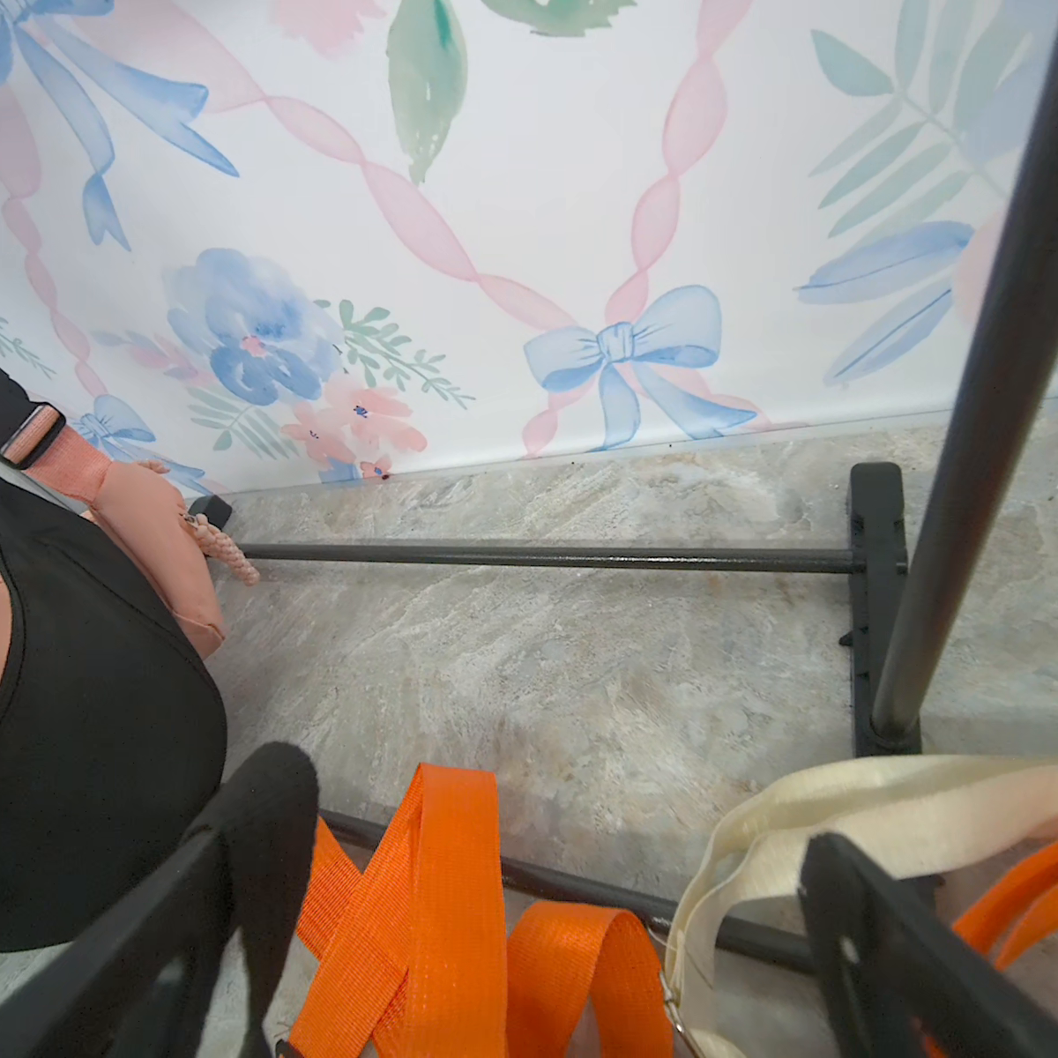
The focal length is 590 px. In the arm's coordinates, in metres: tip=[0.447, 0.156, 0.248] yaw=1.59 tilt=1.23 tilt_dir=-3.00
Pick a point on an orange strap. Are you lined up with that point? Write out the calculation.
Orange strap: pixel (428, 982)
Where the gripper would land if lowered straight down: (712, 1021)
Error right in the image ≈ -0.097 m
Error up in the image ≈ 0.008 m
Image right, in the arm's axes = (cos(yaw), sin(yaw)) = (cos(1.59), sin(1.59)) = (-0.019, 1.000)
Image up, in the arm's axes = (-sin(yaw), cos(yaw)) = (-1.000, -0.019)
Move = error right * image right + error up * image up = -0.097 * (-0.019, 1.000) + 0.008 * (-1.000, -0.019) = (-0.006, -0.097) m
Target = tip + move = (0.447, 0.156) + (-0.006, -0.097) = (0.441, 0.059) m
Length of the move = sqrt((-0.006)^2 + (-0.097)^2) = 0.097 m
Lined up (within 0.02 m)? 0.097 >= 0.02, so no
